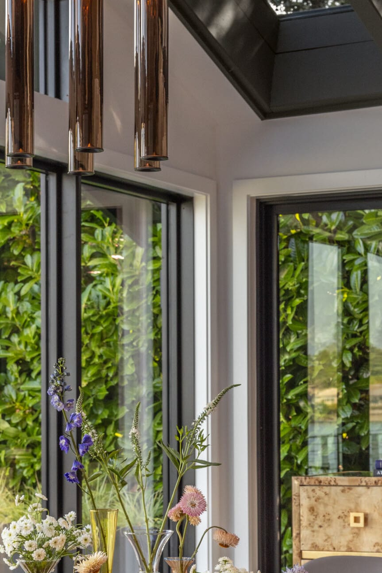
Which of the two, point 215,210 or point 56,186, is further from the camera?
point 215,210

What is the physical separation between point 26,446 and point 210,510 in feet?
4.05

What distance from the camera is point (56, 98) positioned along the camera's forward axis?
14.4 feet

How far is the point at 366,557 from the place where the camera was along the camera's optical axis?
3438mm

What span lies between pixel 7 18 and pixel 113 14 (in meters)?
2.62

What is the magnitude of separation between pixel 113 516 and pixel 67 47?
2548 mm

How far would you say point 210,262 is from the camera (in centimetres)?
522

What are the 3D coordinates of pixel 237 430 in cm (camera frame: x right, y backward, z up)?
(21, -523, -67)

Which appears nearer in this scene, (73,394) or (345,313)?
(73,394)

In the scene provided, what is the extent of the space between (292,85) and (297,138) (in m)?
0.24

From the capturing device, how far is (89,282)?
179 inches

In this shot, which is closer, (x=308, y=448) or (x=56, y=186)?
(x=56, y=186)

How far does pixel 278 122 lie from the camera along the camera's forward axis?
5222mm

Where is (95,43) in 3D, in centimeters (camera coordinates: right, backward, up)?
(-17, -204, 44)

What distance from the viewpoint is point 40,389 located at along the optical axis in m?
4.23

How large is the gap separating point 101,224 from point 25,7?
260cm

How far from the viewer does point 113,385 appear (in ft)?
15.6

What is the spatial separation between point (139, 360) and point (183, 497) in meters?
2.48

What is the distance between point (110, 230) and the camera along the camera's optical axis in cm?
476

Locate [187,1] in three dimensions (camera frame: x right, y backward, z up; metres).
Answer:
(-0.01, -4.50, 1.14)

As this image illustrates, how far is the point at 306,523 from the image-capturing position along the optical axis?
4.67 m
